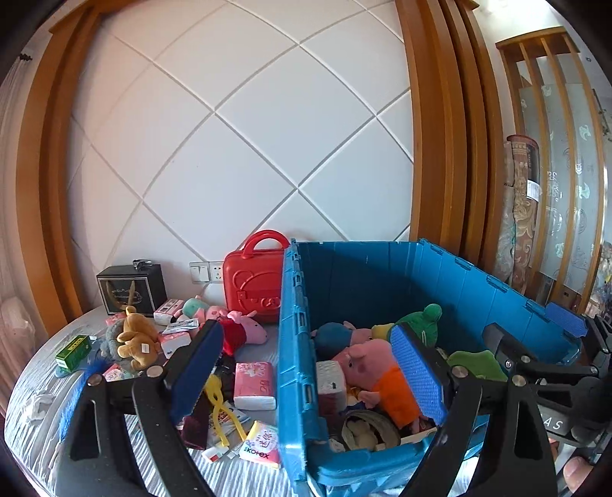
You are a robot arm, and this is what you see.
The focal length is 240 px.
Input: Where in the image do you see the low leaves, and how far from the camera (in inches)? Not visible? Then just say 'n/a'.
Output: n/a
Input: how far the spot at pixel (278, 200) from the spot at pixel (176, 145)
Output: 16.8 inches.
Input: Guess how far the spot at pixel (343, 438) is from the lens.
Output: 10.0 inches.
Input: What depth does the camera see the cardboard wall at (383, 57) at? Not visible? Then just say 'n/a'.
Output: n/a
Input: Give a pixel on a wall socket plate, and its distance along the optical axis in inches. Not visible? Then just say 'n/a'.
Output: (206, 271), 32.0 inches
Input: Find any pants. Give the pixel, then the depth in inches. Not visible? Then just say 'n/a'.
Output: n/a
